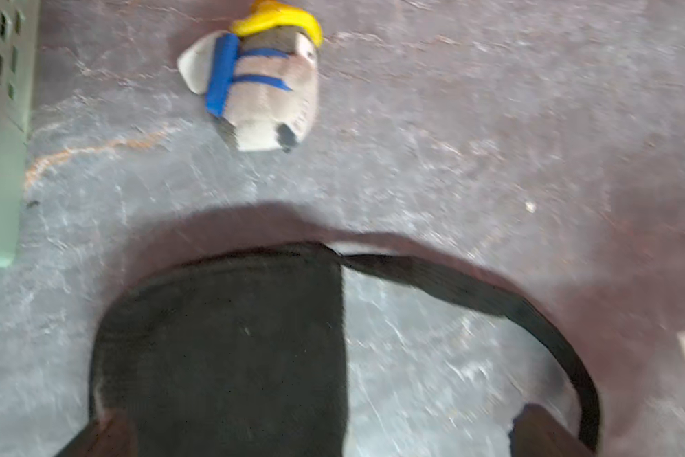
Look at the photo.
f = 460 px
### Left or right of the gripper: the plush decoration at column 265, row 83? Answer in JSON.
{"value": "left"}

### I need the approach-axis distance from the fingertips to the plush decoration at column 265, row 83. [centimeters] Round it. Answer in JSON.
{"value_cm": 19}

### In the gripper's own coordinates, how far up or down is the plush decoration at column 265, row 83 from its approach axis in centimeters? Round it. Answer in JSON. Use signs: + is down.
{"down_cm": -1}

